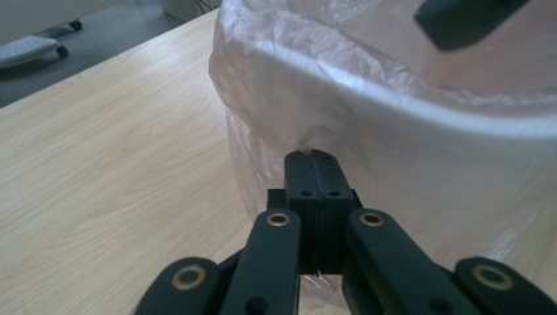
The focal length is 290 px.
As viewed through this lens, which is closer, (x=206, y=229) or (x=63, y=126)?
(x=206, y=229)

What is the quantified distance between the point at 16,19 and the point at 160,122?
128.4 cm

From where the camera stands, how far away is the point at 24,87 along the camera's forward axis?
144.0 cm

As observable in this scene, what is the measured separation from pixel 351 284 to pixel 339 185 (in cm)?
2.7

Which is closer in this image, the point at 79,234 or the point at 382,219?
the point at 382,219

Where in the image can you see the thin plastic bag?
(263, 110)

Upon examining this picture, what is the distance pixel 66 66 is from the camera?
1553 mm

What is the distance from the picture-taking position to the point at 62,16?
3.940ft

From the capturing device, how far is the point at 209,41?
417 millimetres

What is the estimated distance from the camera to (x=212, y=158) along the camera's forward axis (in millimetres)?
268

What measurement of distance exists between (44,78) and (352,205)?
76.11 inches

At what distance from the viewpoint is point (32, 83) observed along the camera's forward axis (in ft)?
4.77

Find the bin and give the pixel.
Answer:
(422,125)

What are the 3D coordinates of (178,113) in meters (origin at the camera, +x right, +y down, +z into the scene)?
(-0.111, -0.048, 0.314)

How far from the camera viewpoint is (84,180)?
0.854 feet

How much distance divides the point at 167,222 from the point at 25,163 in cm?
17.6

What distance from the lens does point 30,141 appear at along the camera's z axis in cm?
29.9

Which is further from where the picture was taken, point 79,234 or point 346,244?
point 79,234

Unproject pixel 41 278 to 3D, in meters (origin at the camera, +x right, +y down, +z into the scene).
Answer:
(-0.170, 0.088, 0.203)
